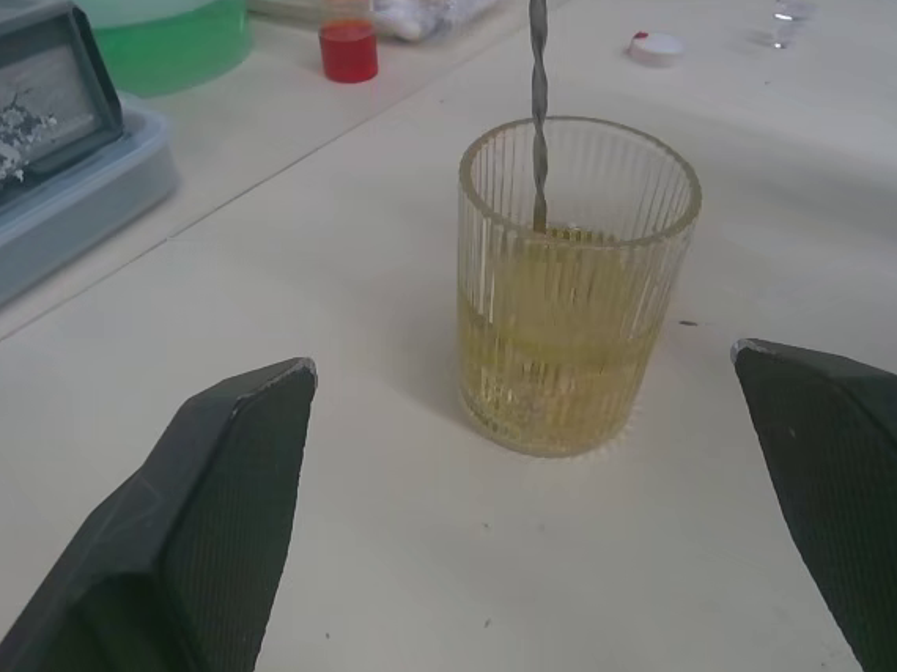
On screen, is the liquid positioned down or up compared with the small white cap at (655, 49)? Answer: down
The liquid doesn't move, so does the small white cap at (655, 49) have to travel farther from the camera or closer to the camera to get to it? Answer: closer
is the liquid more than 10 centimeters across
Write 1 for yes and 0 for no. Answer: 0
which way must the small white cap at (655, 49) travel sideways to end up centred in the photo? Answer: left
